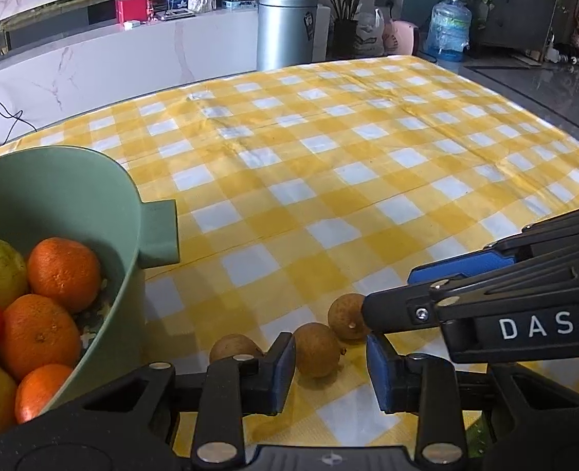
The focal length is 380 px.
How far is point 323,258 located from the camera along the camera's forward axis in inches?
9.68

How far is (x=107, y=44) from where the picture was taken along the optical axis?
1.295 m

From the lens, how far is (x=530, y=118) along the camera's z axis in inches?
18.69

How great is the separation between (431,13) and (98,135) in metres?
2.709

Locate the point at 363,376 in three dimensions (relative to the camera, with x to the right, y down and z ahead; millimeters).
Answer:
(37, 71, 184)

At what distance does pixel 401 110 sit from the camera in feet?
1.427

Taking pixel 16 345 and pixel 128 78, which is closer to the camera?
pixel 16 345

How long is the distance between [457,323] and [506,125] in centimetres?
44.6

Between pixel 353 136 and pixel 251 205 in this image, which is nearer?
pixel 251 205

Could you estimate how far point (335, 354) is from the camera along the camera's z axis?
0.574ft

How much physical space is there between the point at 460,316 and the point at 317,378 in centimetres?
10.3

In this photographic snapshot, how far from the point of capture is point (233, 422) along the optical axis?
71 mm

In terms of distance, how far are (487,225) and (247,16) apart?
5.400ft

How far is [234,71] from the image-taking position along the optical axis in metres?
1.682

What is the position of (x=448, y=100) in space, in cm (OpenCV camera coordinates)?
(21.6, -19.0, 47.8)

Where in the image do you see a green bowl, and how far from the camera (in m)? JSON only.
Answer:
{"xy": [71, 172], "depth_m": 0.196}

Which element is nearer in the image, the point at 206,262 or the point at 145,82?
the point at 206,262

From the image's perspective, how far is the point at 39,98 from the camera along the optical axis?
125.1 centimetres
